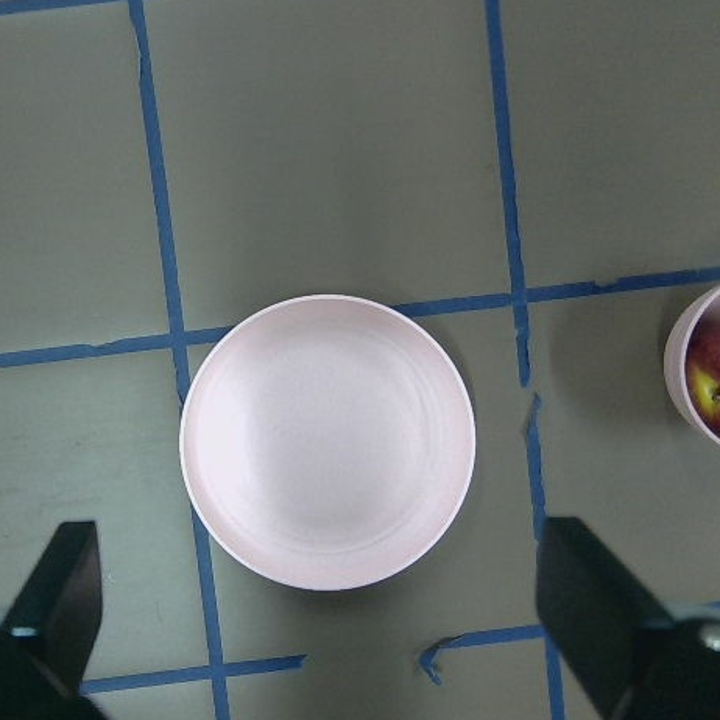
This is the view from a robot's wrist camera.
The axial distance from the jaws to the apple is 306 mm.
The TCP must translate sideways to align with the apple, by 266 mm to the right.
